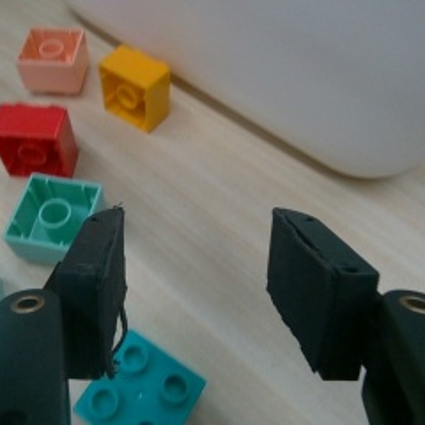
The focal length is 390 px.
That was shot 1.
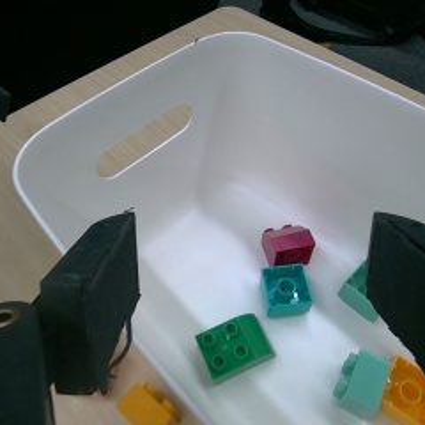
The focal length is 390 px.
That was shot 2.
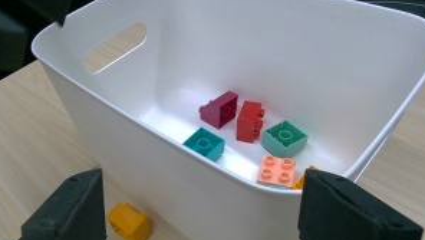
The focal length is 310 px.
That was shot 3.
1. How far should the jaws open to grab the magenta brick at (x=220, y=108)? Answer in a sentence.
I'd estimate 42mm.
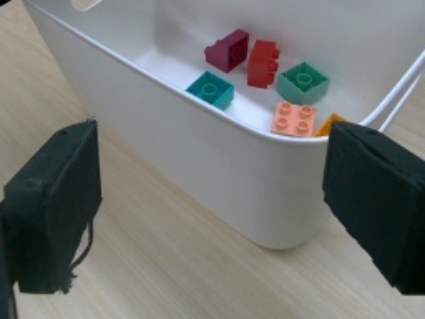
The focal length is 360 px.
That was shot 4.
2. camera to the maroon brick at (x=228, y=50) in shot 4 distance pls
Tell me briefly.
About 338mm.
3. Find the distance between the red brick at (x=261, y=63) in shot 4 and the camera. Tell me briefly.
Roughly 322mm.
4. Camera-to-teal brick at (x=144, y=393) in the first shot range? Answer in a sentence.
It's roughly 124mm from the lens.
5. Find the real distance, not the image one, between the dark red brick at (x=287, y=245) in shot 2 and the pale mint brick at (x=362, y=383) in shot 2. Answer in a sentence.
It comes to 103mm.
